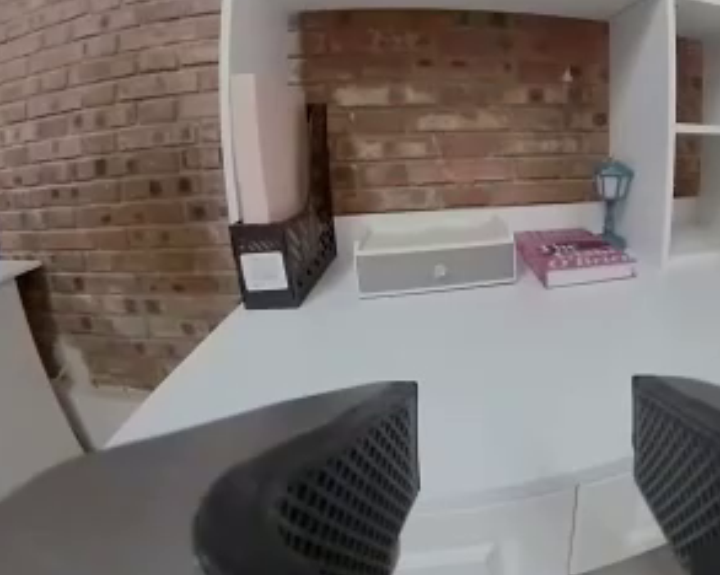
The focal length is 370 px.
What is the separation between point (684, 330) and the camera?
0.332 meters

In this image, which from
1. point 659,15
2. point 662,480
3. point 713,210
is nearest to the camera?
point 662,480

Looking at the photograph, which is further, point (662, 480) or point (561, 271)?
point (561, 271)

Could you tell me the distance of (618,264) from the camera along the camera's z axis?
0.490 meters

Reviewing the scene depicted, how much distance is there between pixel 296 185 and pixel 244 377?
339 mm

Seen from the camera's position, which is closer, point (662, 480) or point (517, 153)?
point (662, 480)

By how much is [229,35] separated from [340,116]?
13.67 inches

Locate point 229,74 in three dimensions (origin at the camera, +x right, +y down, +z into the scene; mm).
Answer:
(-210, -289, 513)

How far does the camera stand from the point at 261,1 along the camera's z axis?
563mm

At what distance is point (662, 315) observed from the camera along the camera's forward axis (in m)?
0.373

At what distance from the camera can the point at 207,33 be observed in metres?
0.786

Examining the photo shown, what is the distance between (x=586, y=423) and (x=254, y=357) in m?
0.366

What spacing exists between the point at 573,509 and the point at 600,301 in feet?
1.010

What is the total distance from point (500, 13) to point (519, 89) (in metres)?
0.190

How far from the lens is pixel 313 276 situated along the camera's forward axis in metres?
0.668

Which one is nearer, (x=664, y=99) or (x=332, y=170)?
(x=664, y=99)

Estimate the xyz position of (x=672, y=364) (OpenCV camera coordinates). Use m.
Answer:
(0.301, 0.101, 0.293)

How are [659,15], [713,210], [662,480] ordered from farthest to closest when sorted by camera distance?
1. [713,210]
2. [659,15]
3. [662,480]

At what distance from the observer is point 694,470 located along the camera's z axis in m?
0.058

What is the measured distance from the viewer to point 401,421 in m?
0.105

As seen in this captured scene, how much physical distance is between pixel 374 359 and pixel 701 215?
847mm

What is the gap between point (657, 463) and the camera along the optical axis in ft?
0.247

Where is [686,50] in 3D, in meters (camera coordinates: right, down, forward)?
(0.736, -0.554, 0.513)
